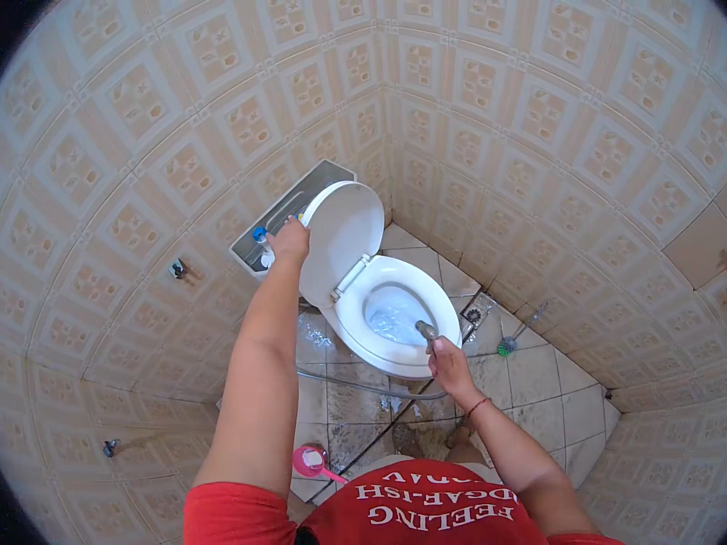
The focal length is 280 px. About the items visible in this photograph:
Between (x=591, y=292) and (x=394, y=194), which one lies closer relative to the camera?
(x=591, y=292)

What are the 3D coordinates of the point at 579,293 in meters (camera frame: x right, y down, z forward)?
(0.834, 0.079, 0.842)

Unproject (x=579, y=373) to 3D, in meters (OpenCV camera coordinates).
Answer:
(1.173, 0.556, 1.113)

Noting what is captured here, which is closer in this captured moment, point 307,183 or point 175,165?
point 175,165

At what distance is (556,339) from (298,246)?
135.2 cm

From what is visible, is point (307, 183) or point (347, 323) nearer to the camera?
point (307, 183)

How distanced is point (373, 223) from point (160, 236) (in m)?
0.65

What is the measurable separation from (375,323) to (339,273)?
0.32m

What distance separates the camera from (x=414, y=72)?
0.70 m

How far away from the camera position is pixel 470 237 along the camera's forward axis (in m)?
1.17

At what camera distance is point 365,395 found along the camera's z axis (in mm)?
1215

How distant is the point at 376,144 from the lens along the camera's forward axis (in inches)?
40.51

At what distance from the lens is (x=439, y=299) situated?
0.94 m

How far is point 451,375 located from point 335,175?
0.74 metres

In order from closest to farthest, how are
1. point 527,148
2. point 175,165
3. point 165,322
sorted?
1. point 175,165
2. point 527,148
3. point 165,322

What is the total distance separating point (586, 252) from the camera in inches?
27.70

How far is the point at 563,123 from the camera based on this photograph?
485mm

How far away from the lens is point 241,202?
74.2cm

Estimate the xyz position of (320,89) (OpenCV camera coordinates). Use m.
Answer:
(-0.135, -0.535, 0.685)

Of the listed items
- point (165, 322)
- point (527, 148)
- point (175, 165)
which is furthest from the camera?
point (165, 322)

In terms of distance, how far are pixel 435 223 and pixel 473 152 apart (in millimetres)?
506

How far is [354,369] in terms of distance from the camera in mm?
1285

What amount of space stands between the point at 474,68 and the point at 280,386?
32.51 inches
